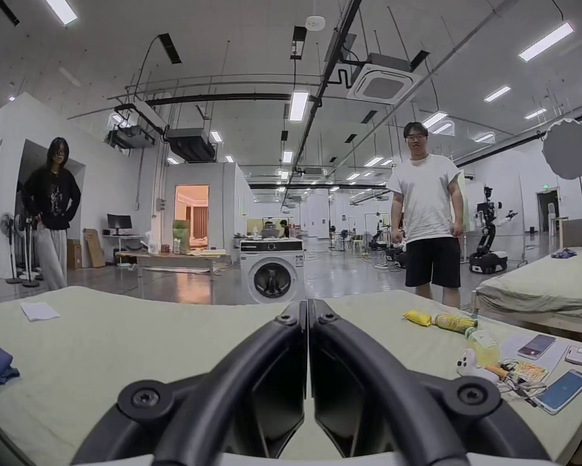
1. What distance separates the point at 363,46 from the camera, in feet? No need to be exact. Return JSON.
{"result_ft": 13}
2. Estimate, in the real 3D scene, the distance from the point at 260,33 to the point at 365,180. Answer in feet. No need to be exact. Return JSON.
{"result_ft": 22}
3. Let me know the depth of the point at 260,33. Answer in feet. No need to be exact. Return JSON.
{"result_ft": 13}
